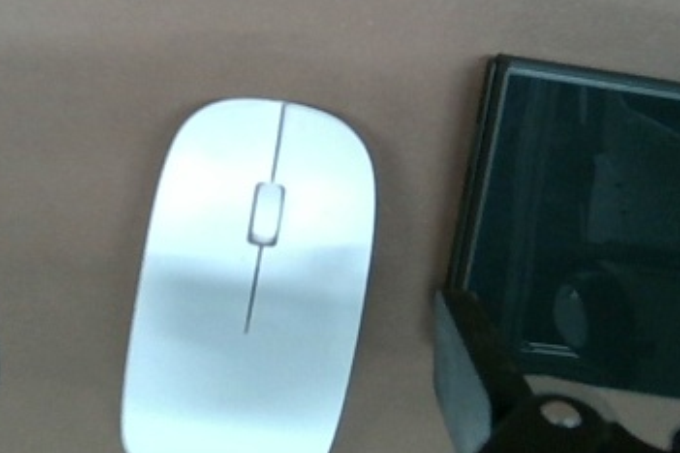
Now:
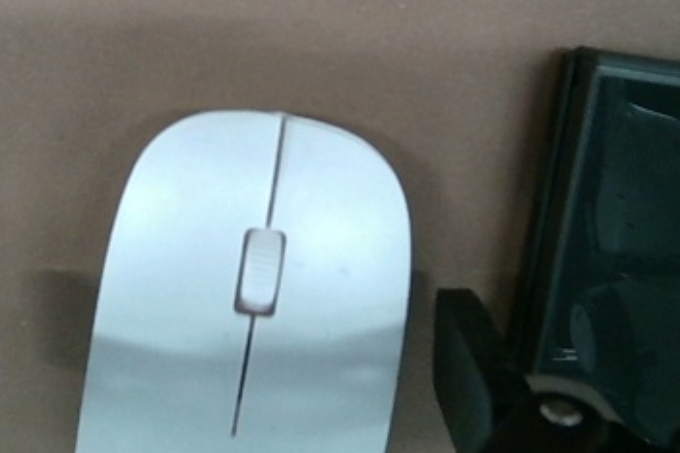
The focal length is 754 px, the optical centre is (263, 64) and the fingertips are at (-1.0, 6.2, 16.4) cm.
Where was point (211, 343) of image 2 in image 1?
[230, 266]
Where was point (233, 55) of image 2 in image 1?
[245, 58]
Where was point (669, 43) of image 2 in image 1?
[565, 52]
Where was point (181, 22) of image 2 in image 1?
[206, 33]
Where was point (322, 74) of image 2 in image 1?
[311, 73]
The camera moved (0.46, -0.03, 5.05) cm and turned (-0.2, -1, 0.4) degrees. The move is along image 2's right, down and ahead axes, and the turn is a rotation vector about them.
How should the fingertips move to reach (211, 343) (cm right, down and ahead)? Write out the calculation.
In image 1: (230, 266)
Lens distortion: small
Corrected for the turn = (230, 266) rotated by (0.2, 1, -0.4) degrees = (245, 263)
Parallax in y = 263 - 343 = -80 px
Pixels from centre = 263 - 64 = 199 px
Depth = (focal length * move down - pixels from centre * move ahead) / parallax = (754 * (-0.03) - 199 * 5.05) / (-80) = (-22.62 - 1004.95) / (-80) = -1027.57 / (-80) = 12.8 cm
Right of the camera = (x - centre x) * depth / focal length = (211 - 263) * 12.8 / 754 = -0.9 cm
Down from the camera = (y - centre y) * depth / focal length = (343 - 64) * 12.8 / 754 = 4.7 cm
Offset = (right, down, depth) - fingertips = (-0.9, 4.7, 12.8) - (-1.0, 6.2, 16.4) = (0.1, -1.5, -3.6) cm
Would the fingertips close on that exact spot? maybe
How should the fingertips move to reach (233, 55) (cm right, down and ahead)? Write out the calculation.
In image 1: (245, 58)
Lens distortion: small
Corrected for the turn = (245, 58) rotated by (0.2, 1, -0.4) degrees = (258, 55)
Parallax in x = 258 - 233 = 25 px
Pixels from centre = 258 - 263 = -5 px
Depth = (focal length * move right - pixels from centre * move ahead) / parallax = (754 * 0.46 - (-5) * 5.05) / 25 = (346.84 - (-25.25)) / 25 = 372.09 / 25 = 14.9 cm
Right of the camera = (x - centre x) * depth / focal length = (233 - 263) * 14.9 / 754 = -0.6 cm
Down from the camera = (y - centre y) * depth / focal length = (55 - 64) * 14.9 / 754 = -0.2 cm
Offset = (right, down, depth) - fingertips = (-0.6, -0.2, 14.9) - (-1.0, 6.2, 16.4) = (0.4, -6.4, -1.5) cm
Would the fingertips close on that exact spot? no
